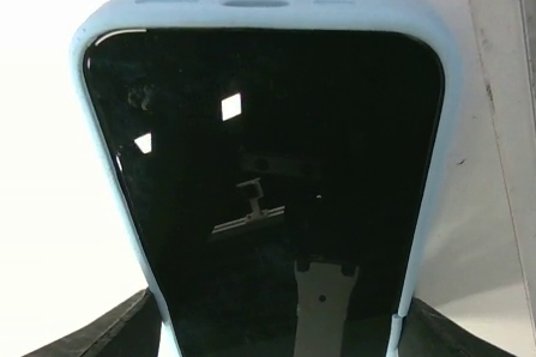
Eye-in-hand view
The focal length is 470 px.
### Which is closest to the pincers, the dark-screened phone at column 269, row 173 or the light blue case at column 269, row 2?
The dark-screened phone

